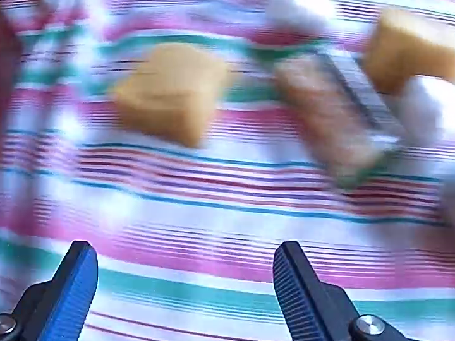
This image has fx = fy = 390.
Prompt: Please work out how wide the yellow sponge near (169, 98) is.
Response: It measures about 0.058 m.

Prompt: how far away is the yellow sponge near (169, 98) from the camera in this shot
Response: Somewhere near 0.219 m.

